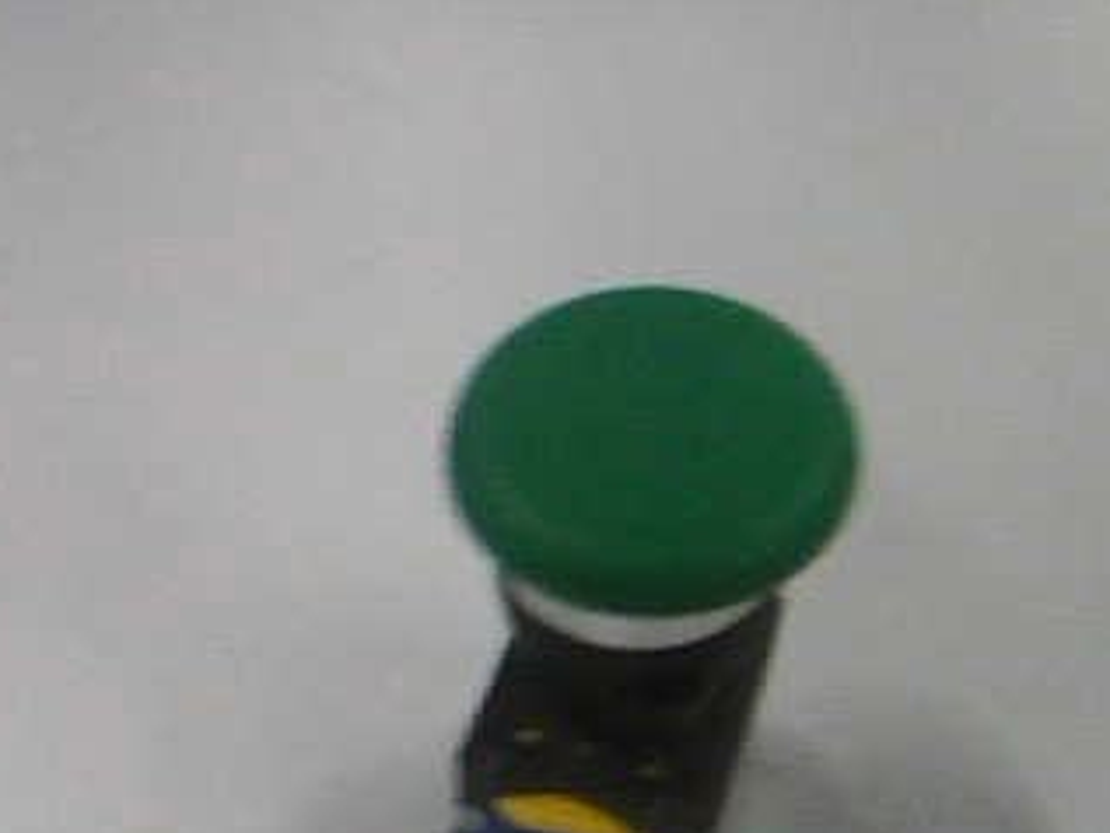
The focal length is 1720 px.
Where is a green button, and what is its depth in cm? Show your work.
Location: (653, 449)
Edges: (453, 451), (856, 451)
Size in pixels = 856 - 453 = 403 px
Actual size ≈ 3.7 cm
Distance from the camera = focal length * actual size / size in pixels = 1720 * 3.7 / 403 = 15.8 cm
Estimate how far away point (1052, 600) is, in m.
0.24
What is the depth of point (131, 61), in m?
0.31
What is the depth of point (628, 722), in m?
0.18
